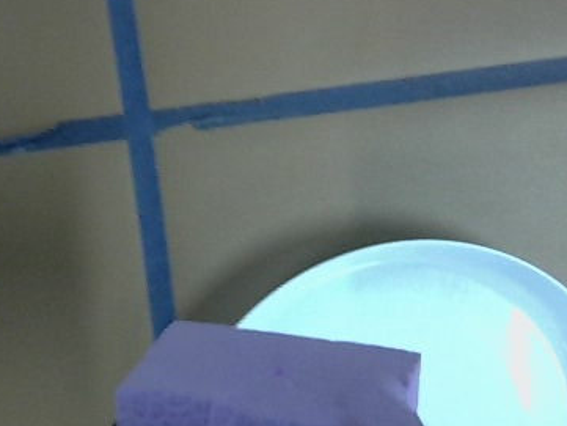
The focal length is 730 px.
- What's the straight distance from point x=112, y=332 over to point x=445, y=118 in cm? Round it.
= 16
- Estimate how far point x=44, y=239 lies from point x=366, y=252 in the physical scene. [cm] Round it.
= 12
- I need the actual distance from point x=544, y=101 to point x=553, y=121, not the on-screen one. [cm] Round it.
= 1
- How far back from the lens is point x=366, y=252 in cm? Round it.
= 28
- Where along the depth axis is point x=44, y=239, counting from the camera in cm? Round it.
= 28
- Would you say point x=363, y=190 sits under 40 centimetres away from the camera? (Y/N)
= Y
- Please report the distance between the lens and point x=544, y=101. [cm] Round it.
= 31
